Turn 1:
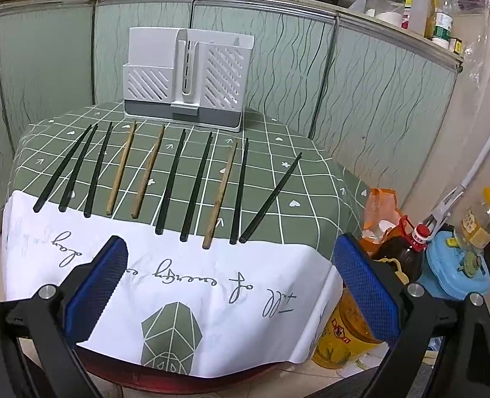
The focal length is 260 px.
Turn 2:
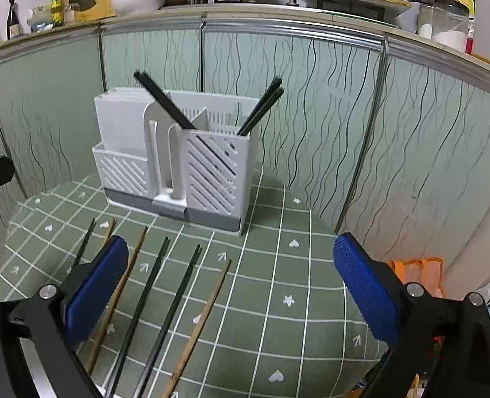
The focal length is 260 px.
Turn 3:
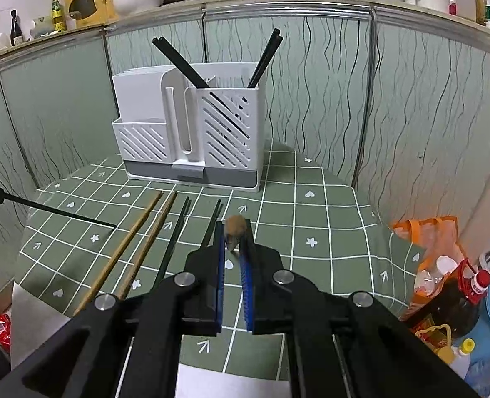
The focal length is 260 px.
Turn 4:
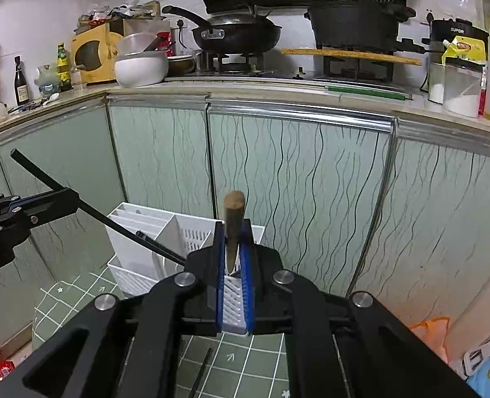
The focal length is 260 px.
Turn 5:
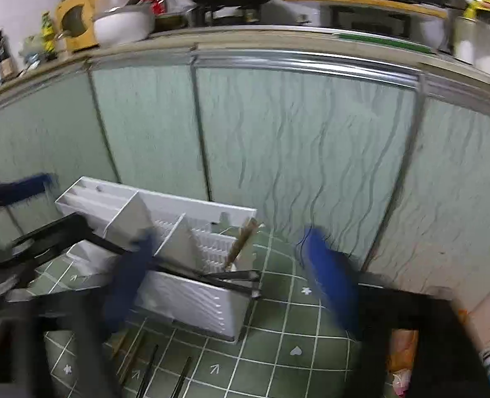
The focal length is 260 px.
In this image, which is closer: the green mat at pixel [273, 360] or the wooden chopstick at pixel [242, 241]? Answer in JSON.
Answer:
{"value": "wooden chopstick"}
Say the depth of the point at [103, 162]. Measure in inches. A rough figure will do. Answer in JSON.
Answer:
{"value_in": 33}
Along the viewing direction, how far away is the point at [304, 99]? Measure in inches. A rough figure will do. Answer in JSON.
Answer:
{"value_in": 17}
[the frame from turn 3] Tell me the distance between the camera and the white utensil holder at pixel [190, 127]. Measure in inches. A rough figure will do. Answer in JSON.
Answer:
{"value_in": 14}
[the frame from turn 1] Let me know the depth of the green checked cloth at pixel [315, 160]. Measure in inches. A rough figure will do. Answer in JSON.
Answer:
{"value_in": 17}
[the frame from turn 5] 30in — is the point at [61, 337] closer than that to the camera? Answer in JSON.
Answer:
{"value": true}
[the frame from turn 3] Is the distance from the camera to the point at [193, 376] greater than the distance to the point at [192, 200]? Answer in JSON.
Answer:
{"value": false}
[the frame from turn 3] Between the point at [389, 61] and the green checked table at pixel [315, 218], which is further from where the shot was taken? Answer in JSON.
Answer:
{"value": "point at [389, 61]"}
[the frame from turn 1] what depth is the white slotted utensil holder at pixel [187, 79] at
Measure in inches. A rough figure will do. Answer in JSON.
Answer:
{"value_in": 17}
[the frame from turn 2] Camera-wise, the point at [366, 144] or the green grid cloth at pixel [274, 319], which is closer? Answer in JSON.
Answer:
{"value": "green grid cloth at pixel [274, 319]"}
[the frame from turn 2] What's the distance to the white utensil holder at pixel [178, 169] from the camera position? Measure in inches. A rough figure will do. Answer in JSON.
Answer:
{"value_in": 13}
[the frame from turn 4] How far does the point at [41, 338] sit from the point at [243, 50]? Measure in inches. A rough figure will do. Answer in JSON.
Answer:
{"value_in": 38}
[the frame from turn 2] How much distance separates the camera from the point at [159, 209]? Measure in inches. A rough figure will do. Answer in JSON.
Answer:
{"value_in": 14}
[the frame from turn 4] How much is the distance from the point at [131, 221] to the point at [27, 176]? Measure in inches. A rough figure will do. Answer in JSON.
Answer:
{"value_in": 22}
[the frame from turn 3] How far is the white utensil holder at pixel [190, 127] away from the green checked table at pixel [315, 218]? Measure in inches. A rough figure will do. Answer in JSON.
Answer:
{"value_in": 9}
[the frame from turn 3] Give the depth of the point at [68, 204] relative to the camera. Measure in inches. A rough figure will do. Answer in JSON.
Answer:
{"value_in": 15}
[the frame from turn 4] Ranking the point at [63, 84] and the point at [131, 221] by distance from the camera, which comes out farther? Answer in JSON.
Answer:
{"value": "point at [63, 84]"}
